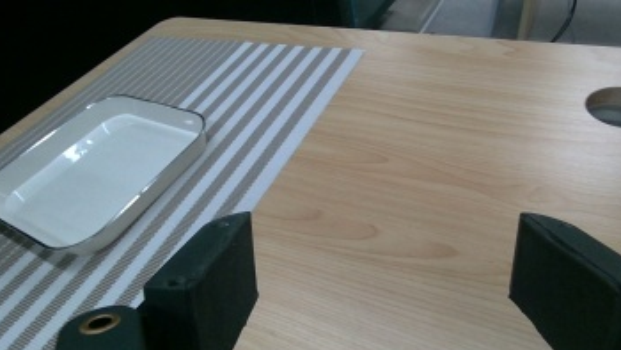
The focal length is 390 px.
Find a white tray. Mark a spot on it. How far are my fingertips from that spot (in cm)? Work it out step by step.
Where the fingertips would meet: pixel (382, 242), depth ≈ 11.2 cm
White tray: pixel (87, 169), depth ≈ 33.7 cm
Forward = object depth - fingertip depth = 33.7 - 11.2 = 22.5 cm
Right of the fingertips ≈ -24.2 cm
Down from the fingertips ≈ -4.8 cm
Straight-line distance = sqrt(forward^2 + right^2 + down^2) = sqrt(22.5^2 + (-24.2)^2 + (-4.8)^2) = 33.4 cm
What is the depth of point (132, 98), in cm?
37.1
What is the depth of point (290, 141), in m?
0.315
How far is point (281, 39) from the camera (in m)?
0.430
